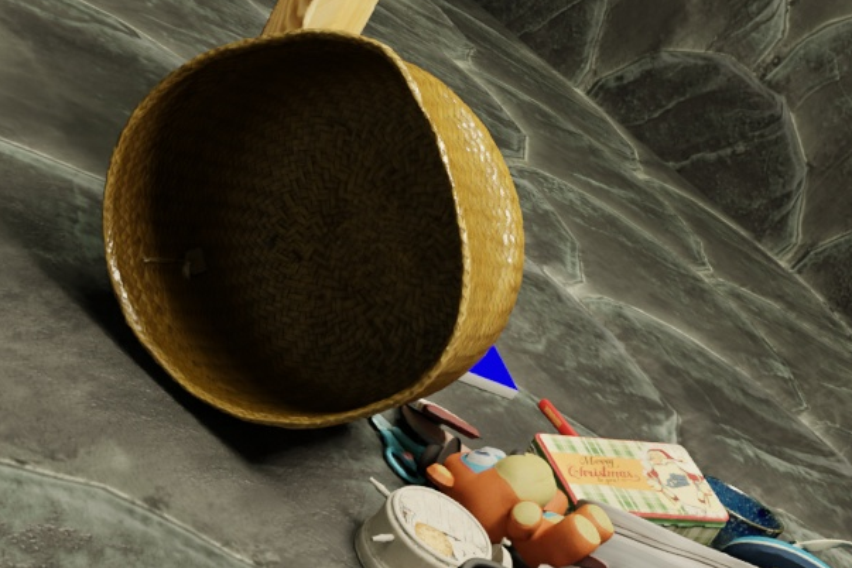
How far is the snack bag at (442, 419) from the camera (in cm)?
118.9
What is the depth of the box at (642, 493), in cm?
129.9
